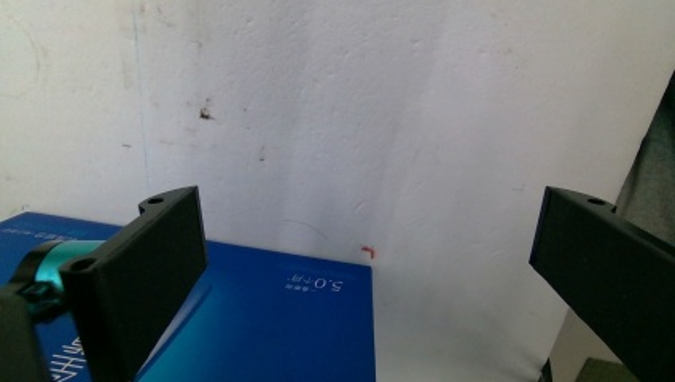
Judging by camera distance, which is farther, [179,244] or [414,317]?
[414,317]

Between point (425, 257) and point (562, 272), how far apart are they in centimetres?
14.7

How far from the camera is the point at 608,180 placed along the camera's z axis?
0.681 ft

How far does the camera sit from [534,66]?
0.189 metres

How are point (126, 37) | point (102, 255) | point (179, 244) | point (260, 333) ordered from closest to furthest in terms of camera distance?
1. point (102, 255)
2. point (179, 244)
3. point (260, 333)
4. point (126, 37)

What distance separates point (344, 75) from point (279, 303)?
132mm

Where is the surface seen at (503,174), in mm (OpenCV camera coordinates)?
(101, -10, 210)

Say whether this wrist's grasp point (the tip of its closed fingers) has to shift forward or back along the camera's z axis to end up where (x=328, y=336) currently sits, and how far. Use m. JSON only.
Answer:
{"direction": "forward", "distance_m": 0.056}

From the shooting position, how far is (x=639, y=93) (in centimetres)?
19.0

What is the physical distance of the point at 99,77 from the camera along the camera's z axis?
20.4 cm

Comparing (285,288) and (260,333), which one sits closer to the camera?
(260,333)

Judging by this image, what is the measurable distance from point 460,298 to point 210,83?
21.5 centimetres

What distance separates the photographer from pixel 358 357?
0.160 m

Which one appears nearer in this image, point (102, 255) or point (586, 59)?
point (102, 255)

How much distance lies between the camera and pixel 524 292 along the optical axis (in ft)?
0.777

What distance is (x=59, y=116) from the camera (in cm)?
21.4

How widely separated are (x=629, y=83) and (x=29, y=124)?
357mm

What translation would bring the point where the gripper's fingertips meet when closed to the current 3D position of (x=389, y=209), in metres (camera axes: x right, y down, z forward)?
(0.023, 0.004, 0.108)

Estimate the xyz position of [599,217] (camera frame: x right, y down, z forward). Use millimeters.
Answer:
(58, 6, 76)

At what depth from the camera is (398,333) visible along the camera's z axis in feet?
0.833

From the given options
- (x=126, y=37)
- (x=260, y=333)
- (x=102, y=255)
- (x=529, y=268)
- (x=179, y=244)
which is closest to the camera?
(x=102, y=255)

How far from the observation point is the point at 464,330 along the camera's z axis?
0.250m

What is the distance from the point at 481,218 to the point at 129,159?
229 millimetres

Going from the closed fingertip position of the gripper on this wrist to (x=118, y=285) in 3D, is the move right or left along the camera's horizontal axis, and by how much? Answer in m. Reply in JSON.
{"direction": "left", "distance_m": 0.049}

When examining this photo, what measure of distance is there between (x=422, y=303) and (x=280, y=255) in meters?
0.105

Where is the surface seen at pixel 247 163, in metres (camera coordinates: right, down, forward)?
(-0.057, -0.018, 0.217)

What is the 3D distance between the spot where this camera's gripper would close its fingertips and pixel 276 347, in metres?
0.088
